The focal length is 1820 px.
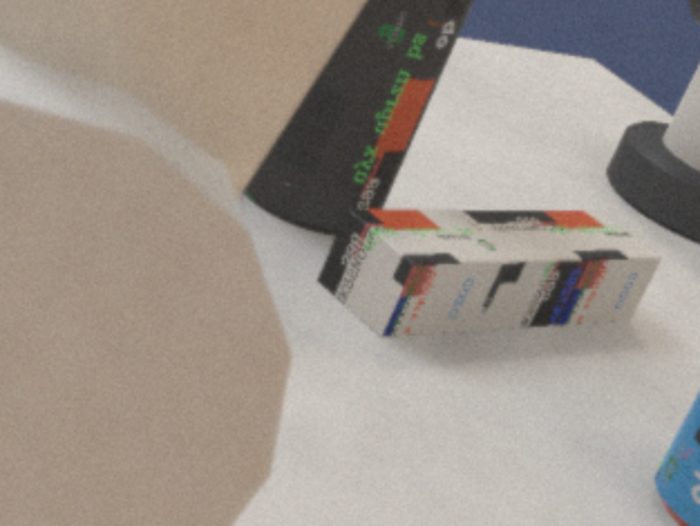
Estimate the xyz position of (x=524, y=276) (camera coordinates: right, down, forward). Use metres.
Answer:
(0.079, 0.006, 0.827)

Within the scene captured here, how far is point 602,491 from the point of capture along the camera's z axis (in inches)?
28.97

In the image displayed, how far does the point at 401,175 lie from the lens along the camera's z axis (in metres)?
0.973

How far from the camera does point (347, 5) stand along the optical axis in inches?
10.23

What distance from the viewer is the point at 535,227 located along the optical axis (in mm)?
865

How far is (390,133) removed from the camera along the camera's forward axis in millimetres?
838

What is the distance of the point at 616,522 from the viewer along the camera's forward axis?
0.716 m

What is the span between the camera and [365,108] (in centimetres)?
82.5

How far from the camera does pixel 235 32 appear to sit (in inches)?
9.72

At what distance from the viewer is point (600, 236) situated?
89.0 cm
